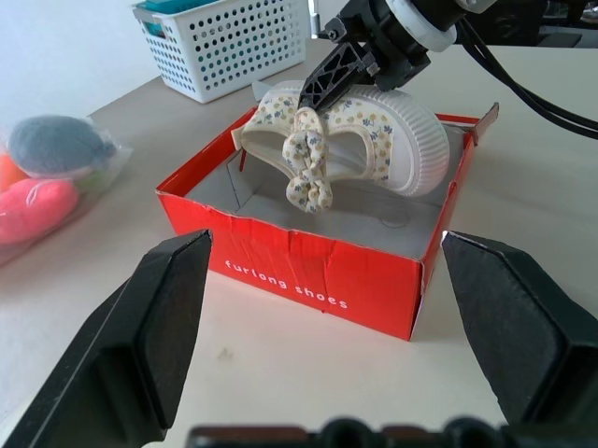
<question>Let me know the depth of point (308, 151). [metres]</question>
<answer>In camera coordinates, point (308, 151) has a depth of 0.262 metres.</answer>
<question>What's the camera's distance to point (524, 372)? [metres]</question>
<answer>Point (524, 372) has a depth from the camera of 0.068 metres.</answer>
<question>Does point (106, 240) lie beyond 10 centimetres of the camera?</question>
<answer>Yes.</answer>
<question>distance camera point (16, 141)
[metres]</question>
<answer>The z-distance from the camera to point (16, 141) is 0.355 metres.</answer>
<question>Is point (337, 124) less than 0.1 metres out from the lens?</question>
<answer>No.</answer>
